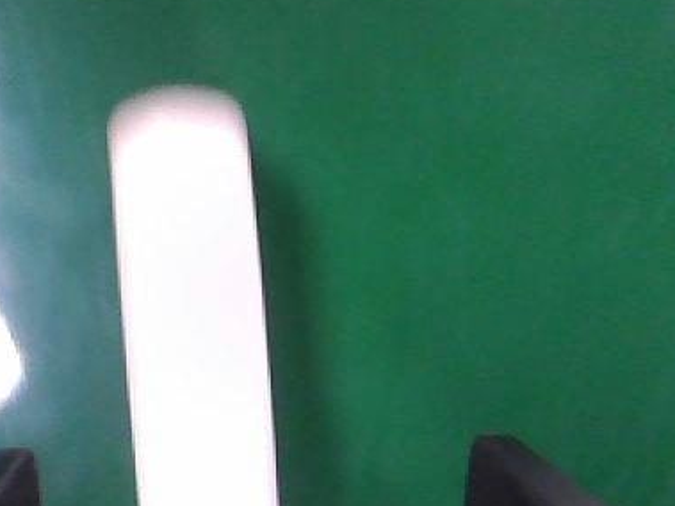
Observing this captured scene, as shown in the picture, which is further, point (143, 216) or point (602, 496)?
point (602, 496)

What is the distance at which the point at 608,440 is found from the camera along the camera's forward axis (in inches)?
12.13

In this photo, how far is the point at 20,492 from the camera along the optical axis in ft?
0.339

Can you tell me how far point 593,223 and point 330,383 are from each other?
107 mm

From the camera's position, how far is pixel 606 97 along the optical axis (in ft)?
1.051

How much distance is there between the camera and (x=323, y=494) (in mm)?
292

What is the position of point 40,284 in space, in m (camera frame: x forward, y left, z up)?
(0.286, 0.099, -0.010)

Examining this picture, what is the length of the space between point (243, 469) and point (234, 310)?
0.042 meters

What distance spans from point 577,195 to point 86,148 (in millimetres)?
169

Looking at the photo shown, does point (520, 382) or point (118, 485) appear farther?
point (520, 382)

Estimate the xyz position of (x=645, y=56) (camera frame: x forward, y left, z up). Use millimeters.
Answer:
(324, -106, 68)

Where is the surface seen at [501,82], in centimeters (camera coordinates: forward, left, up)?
(31.6, -5.6, 5.9)

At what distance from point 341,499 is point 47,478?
0.098 meters

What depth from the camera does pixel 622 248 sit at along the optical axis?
31.6 centimetres

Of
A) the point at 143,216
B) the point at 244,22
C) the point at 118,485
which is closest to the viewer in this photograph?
the point at 143,216

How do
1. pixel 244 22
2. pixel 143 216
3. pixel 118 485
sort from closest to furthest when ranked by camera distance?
pixel 143 216, pixel 118 485, pixel 244 22

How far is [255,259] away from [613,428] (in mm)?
146

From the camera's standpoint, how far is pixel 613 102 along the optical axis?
32.0 centimetres

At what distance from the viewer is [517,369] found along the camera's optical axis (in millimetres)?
306

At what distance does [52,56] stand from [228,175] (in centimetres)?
9.7

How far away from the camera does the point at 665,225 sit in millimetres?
319

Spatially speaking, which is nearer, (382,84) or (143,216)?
(143,216)

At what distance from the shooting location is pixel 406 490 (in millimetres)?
296
